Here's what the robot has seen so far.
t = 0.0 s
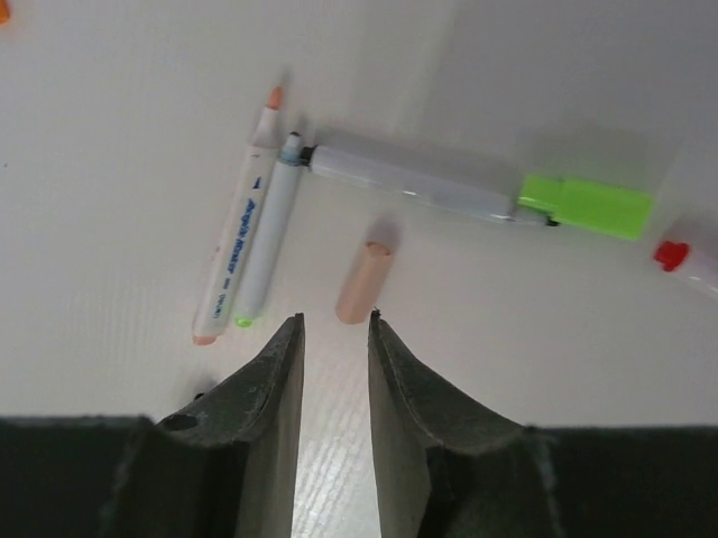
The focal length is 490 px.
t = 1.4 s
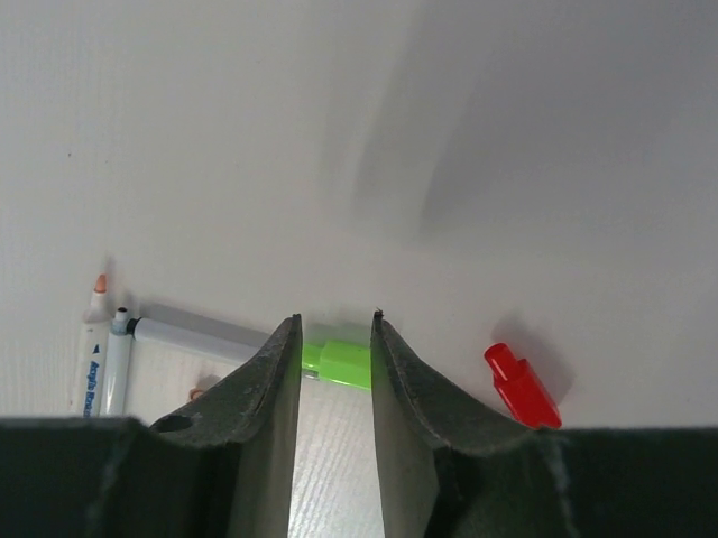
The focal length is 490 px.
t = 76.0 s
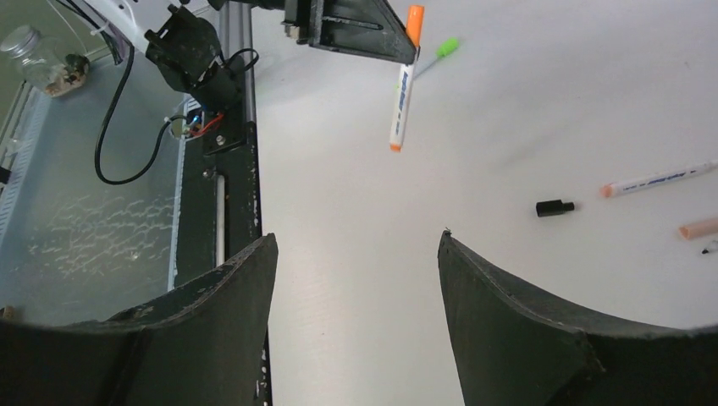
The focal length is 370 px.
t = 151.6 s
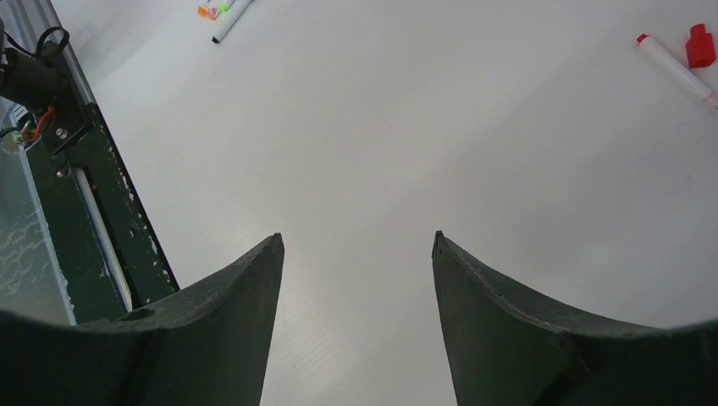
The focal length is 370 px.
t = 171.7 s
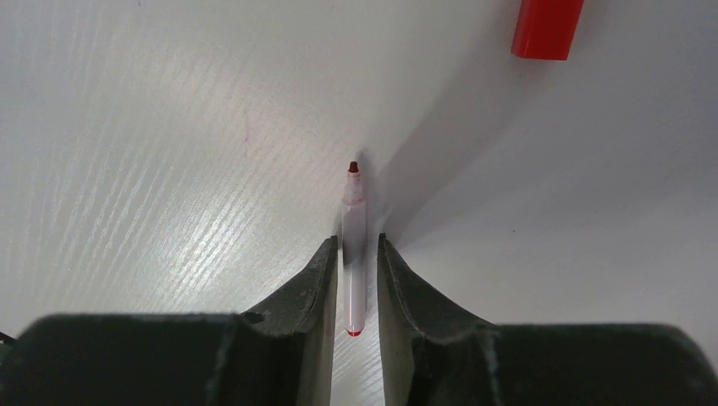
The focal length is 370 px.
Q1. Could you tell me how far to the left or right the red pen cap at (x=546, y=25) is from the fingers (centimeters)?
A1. Right by 5.0 centimeters.

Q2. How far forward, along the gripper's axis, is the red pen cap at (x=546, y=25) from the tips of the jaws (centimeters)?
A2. About 1.6 centimeters.

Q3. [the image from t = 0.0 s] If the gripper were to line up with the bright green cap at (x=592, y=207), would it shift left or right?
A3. Right.

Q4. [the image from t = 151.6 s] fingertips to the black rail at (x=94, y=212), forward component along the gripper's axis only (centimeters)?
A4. About 18.5 centimeters.

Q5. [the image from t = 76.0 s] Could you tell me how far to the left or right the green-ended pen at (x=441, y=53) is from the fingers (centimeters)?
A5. Right by 11.2 centimeters.

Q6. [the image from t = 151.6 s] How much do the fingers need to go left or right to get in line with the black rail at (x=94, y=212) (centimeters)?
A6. Left by 32.1 centimeters.

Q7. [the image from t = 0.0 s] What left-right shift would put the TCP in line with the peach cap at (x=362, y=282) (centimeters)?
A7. Right by 0.9 centimeters.

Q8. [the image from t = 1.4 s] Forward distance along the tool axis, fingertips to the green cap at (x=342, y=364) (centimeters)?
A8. About 0.5 centimeters.

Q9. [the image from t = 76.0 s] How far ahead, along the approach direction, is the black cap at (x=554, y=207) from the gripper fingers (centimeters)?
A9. About 14.1 centimeters.

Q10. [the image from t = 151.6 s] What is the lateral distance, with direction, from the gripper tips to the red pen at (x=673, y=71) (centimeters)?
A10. Right by 25.6 centimeters.

